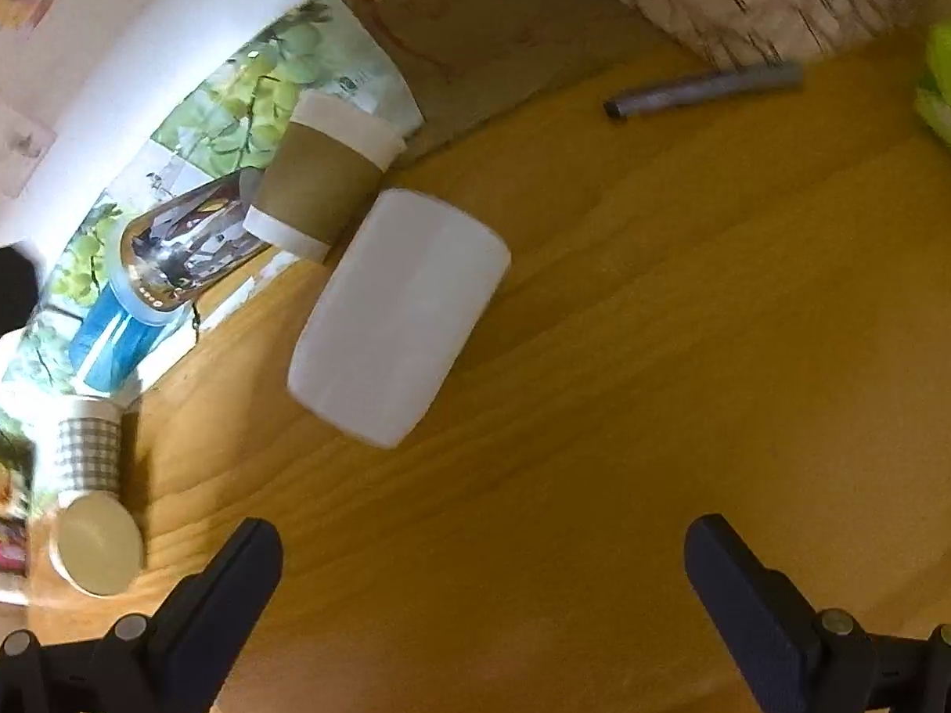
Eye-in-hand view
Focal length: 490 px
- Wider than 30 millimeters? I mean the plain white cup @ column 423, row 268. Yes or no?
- Yes.
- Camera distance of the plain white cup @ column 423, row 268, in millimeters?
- 169 millimeters.
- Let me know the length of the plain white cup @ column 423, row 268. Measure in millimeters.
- 90 millimeters.
